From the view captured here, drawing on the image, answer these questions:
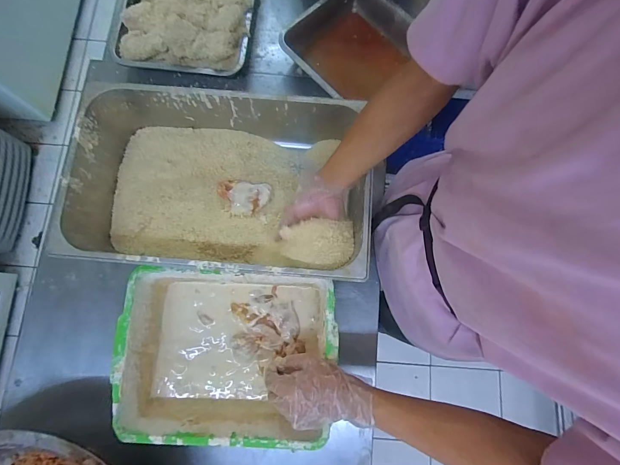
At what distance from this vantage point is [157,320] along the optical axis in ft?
2.000

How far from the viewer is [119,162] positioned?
0.686 metres

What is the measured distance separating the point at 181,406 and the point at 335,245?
0.402 meters

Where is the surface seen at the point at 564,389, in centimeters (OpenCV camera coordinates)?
(20.4, 12.6, 26.4)

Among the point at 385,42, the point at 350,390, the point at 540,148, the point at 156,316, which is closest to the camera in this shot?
the point at 540,148

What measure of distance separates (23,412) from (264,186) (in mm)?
660

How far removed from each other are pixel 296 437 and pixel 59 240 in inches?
19.20

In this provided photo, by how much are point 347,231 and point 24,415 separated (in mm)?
738

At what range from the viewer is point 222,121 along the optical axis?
2.195ft

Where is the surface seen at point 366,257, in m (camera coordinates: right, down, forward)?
(0.092, 0.041, 0.534)

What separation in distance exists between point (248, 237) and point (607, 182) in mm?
551

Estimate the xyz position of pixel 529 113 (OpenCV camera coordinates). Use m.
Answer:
(0.155, -0.084, 0.232)

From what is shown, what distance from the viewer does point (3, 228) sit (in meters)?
1.491

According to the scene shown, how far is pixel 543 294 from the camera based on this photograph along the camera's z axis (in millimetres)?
249

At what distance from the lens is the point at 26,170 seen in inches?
63.18

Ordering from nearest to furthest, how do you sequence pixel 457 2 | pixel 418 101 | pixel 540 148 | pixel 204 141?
pixel 540 148 → pixel 457 2 → pixel 418 101 → pixel 204 141

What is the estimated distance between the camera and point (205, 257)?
64.9 cm

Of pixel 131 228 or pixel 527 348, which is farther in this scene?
pixel 131 228

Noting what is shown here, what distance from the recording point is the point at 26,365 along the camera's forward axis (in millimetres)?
634

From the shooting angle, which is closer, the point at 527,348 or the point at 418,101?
the point at 527,348

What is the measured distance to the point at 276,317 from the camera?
62.1 centimetres

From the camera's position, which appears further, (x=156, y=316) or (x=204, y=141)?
(x=204, y=141)

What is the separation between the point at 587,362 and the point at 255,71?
2.548 ft
